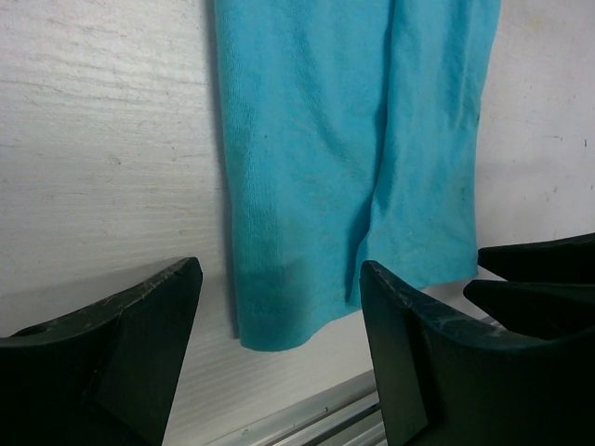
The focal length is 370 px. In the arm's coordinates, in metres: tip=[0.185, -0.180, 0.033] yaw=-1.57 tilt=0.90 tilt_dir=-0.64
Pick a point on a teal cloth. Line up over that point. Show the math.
Teal cloth: pixel (350, 98)
Where the gripper would land: (262, 260)
Error right in the picture ≈ 0.053 m
Error up in the picture ≈ 0.072 m
Picture right, in the arm's axes = (cos(yaw), sin(yaw)) = (cos(-1.57), sin(-1.57)) = (0.001, -1.000)
Picture up, in the arm's axes = (-sin(yaw), cos(yaw)) = (1.000, 0.001)
Move = error right * picture right + error up * picture up = 0.053 * (0.001, -1.000) + 0.072 * (1.000, 0.001) = (0.072, -0.053) m
Target = tip + move = (0.185, -0.180) + (0.072, -0.053) = (0.257, -0.233) m
Distance to move = sqrt(0.072^2 + (-0.053)^2) = 0.089 m
Lined up before the move (within 0.02 m)? 0.089 >= 0.02, so no
